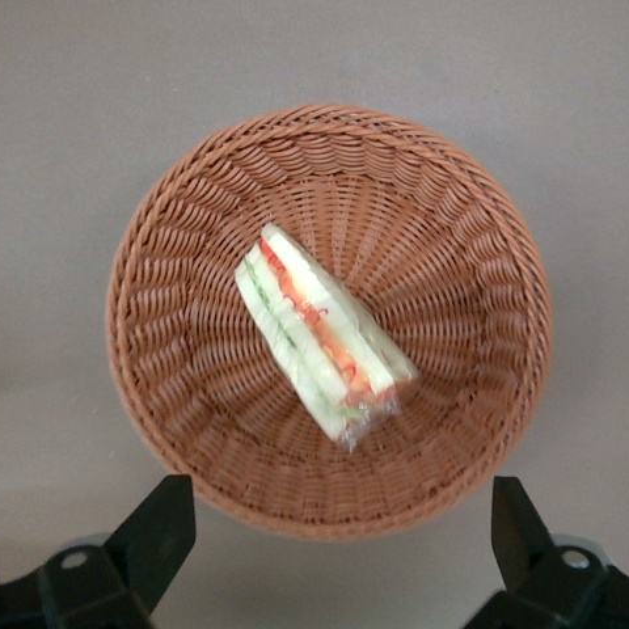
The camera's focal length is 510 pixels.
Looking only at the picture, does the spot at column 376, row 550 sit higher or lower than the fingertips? lower
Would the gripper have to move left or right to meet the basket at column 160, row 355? left
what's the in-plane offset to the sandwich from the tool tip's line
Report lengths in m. left by 0.025 meters, up by 0.027 meters
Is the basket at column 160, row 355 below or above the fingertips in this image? above
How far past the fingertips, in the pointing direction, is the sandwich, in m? 0.134 meters
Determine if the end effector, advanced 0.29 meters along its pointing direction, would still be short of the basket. no
